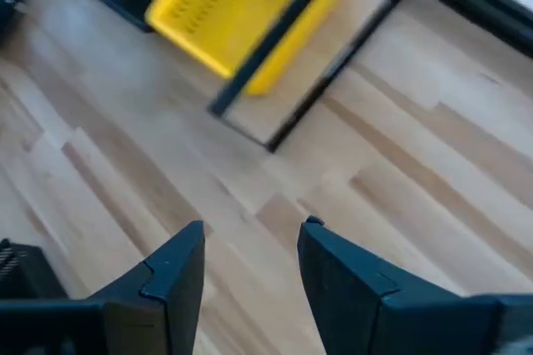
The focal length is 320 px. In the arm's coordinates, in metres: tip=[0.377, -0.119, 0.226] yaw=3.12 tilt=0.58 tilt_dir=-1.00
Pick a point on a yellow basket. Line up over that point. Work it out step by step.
Yellow basket: at (218, 29)
Where the gripper would land: (314, 220)
Error right in the picture ≈ -0.085 m
Error up in the picture ≈ 0.195 m
Picture right, in the arm's axes = (cos(yaw), sin(yaw)) = (cos(3.12), sin(3.12)) = (-1.000, 0.022)
Picture up, in the arm's axes = (-sin(yaw), cos(yaw)) = (-0.022, -1.000)
Move = error right * picture right + error up * picture up = -0.085 * (-1.000, 0.022) + 0.195 * (-0.022, -1.000) = (0.081, -0.197) m
Goal = tip + move = (0.377, -0.119) + (0.081, -0.197) = (0.458, -0.316) m
Distance to move = sqrt(0.081^2 + (-0.197)^2) = 0.213 m
Lined up to begin with (within 0.02 m)? 0.213 >= 0.02, so no
